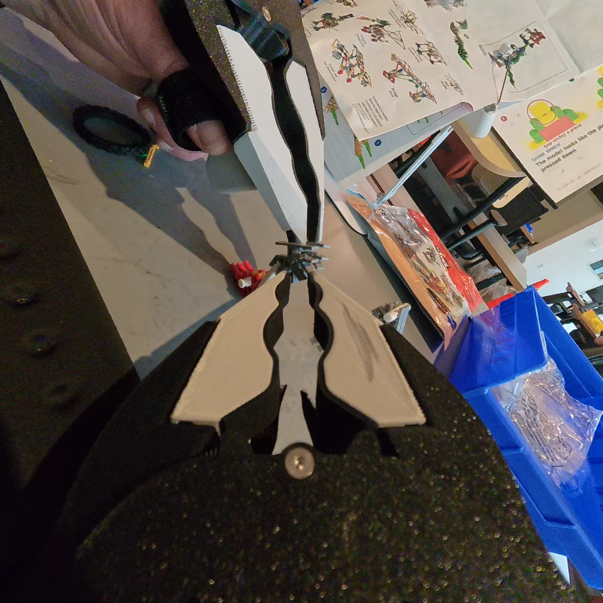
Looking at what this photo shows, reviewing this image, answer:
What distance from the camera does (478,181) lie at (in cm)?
164.6

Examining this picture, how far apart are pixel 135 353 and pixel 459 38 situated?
0.410 m

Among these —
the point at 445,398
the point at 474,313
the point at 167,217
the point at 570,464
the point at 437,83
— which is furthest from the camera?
the point at 474,313

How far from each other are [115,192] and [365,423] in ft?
0.660

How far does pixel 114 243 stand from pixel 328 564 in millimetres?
178

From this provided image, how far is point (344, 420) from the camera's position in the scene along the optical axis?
0.231ft

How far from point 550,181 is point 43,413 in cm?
41.3

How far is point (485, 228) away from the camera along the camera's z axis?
1.304 m

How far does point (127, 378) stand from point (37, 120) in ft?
0.582

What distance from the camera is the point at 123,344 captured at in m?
0.119

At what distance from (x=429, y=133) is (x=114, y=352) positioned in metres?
0.318

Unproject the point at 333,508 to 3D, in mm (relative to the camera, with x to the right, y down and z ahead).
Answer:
(6, 37, 45)

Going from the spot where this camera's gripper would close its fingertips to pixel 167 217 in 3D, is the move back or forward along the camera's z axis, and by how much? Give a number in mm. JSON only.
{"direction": "forward", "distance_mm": 29}

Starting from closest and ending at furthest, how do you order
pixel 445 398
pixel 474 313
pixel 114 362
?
pixel 445 398 → pixel 114 362 → pixel 474 313

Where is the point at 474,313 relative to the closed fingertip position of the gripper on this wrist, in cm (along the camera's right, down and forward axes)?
(34.8, 3.9, 35.6)

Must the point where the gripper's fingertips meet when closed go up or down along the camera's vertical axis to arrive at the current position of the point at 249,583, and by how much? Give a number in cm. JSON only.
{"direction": "down", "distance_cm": 5.7}

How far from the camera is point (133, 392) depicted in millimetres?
70

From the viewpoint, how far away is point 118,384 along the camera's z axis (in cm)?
10.7

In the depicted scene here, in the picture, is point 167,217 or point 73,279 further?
point 167,217

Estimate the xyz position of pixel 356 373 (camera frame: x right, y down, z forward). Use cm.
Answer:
(1.6, 2.2, 7.5)

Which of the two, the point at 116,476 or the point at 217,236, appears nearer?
the point at 116,476

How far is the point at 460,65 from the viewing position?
250 millimetres

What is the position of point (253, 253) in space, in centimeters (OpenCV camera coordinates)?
(-4.1, -4.1, 21.7)

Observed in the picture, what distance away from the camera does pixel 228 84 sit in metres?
0.107

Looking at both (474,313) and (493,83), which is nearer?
(493,83)

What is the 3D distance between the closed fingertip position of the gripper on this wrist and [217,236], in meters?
0.092

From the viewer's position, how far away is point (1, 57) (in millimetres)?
162
